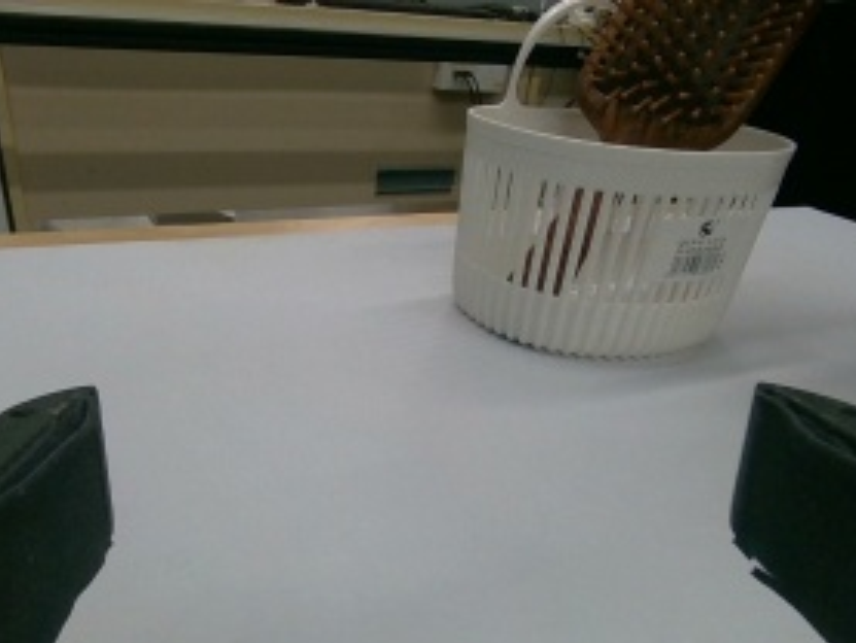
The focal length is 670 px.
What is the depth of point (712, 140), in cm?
32.9
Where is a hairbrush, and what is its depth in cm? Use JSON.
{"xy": [690, 54], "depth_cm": 31.1}
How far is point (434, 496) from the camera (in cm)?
23.0
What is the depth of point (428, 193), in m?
1.676
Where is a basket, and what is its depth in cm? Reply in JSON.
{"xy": [607, 230], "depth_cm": 29.1}
